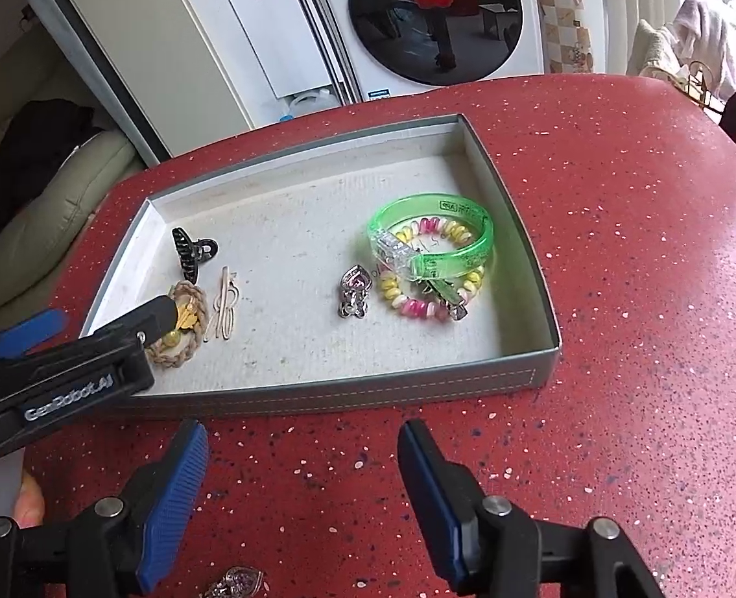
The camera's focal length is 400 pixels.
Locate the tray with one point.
(344, 395)
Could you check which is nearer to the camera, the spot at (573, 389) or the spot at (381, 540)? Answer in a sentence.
The nearer one is the spot at (381, 540).
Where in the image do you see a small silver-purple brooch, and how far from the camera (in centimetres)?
(234, 586), 14 cm
